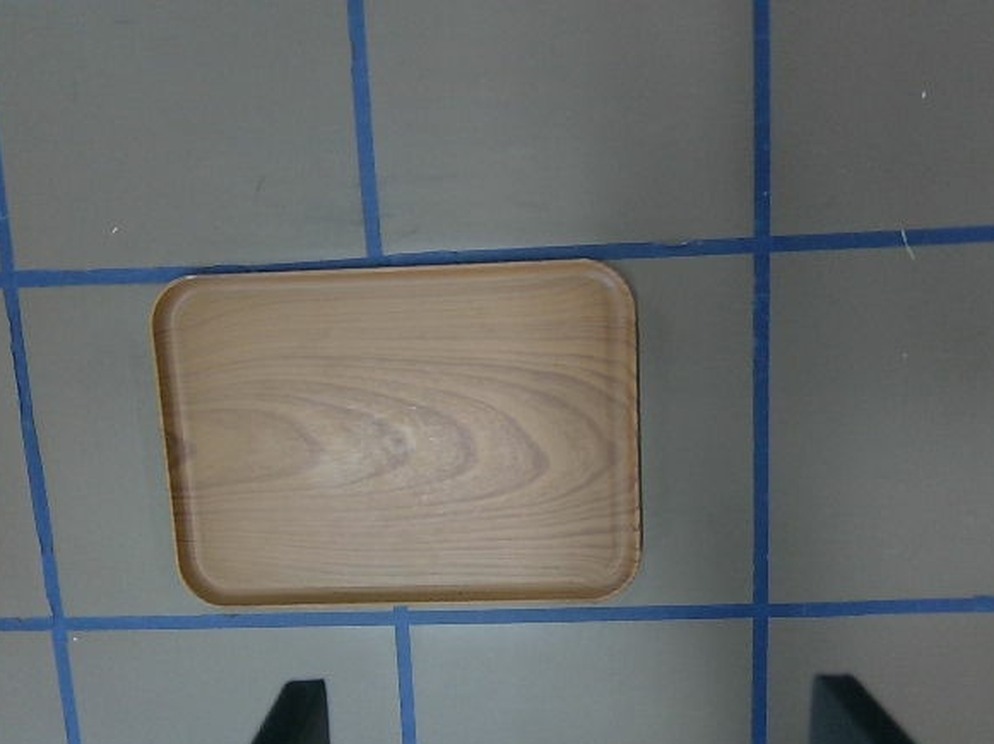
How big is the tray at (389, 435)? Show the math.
Physical size ≈ 31.3 cm
Edge pixels: (166, 446), (637, 427)
Size in the image = √((637 - 166)² + (446 - 427)²) = 471 px
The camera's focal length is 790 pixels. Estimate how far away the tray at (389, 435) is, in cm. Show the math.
Depth = focal length · physical size / size in the image = 790 · 31.3 / 471 = 52.5 cm
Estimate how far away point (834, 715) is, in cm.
13.5
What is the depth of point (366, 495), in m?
0.532
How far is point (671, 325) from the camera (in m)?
0.506
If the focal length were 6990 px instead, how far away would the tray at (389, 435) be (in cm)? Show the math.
Depth = focal length · physical size / size in the image = 6990 · 31.3 / 471 = 464.5 cm
